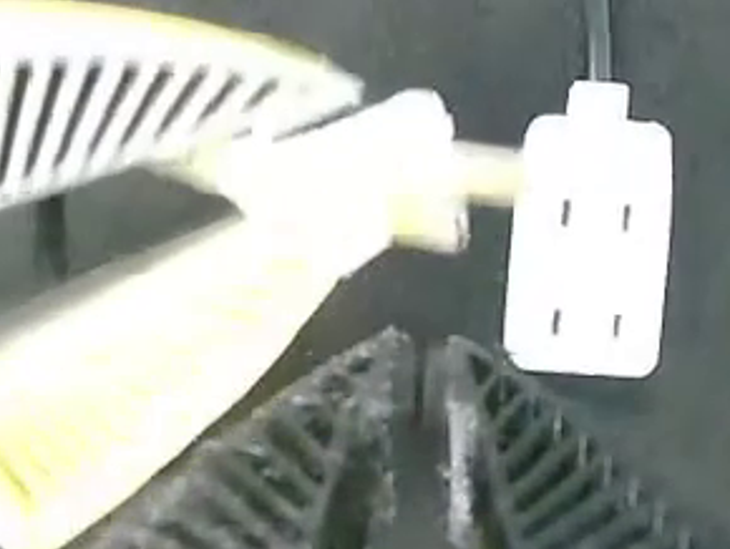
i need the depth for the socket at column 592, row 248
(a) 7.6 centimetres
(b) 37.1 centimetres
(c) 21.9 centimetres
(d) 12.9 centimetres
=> c
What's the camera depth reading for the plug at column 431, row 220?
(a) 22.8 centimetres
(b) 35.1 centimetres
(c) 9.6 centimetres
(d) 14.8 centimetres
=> d
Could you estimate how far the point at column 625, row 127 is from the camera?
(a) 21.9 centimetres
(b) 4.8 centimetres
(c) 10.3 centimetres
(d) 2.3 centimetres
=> a
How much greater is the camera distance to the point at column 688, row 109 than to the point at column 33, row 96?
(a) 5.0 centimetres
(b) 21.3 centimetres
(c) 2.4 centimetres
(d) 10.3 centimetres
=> d
